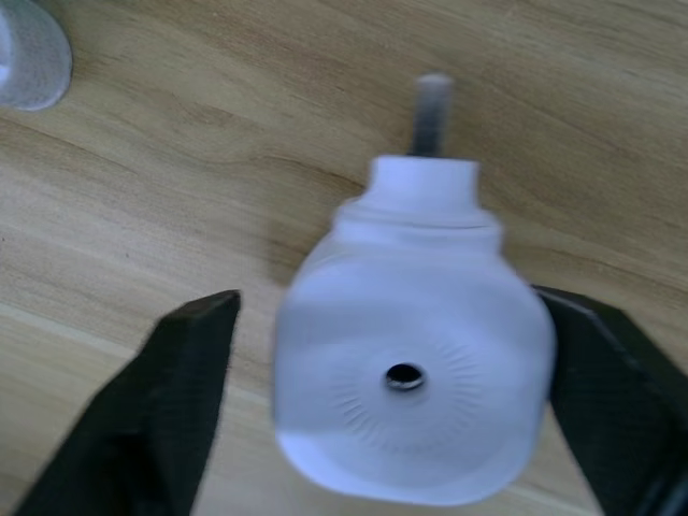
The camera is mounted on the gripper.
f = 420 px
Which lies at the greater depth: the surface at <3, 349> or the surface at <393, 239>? The surface at <3, 349> is the farther one.
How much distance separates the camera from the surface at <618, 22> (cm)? About 9.6 centimetres from the camera.
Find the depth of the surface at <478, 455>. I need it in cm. The surface at <478, 455> sits about 8.3 centimetres away.
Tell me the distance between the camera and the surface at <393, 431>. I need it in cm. Depth: 8.3 centimetres.
